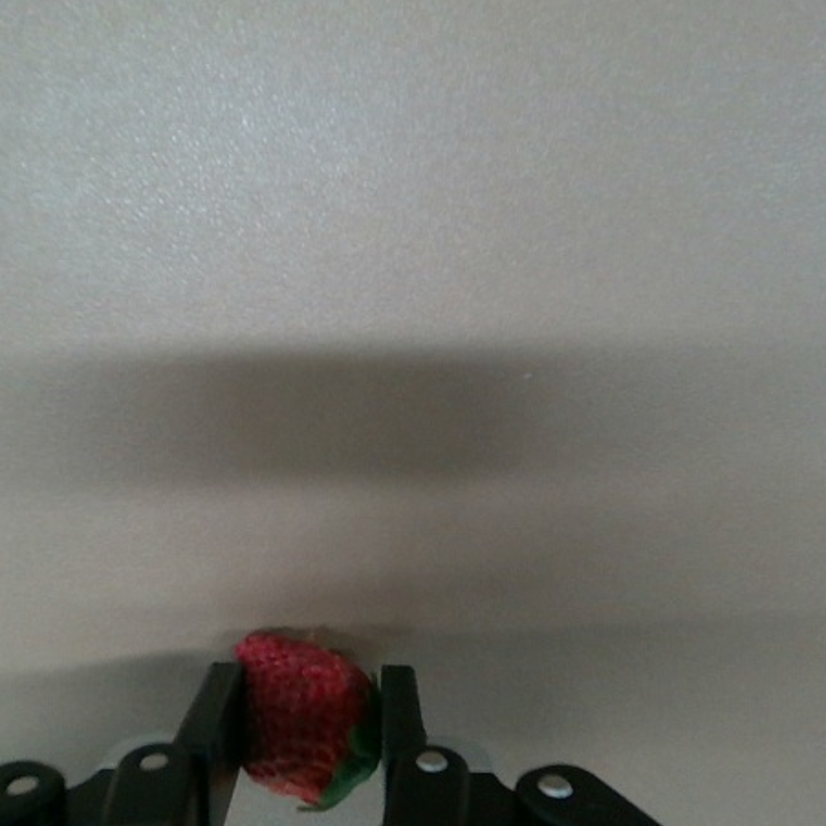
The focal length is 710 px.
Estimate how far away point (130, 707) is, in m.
0.163
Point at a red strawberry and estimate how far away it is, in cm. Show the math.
Position in the image: (293, 720)
Edges: (305, 639), (316, 807)
Apparent span = sqrt((316 - 305)^2 + (807 - 639)^2) = 168 px
Physical span: about 3.3 cm
Depth = focal length * physical span / apparent span = 710 * 3.3 / 168 = 13.9 cm
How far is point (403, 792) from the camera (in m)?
0.107
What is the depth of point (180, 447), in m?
0.150
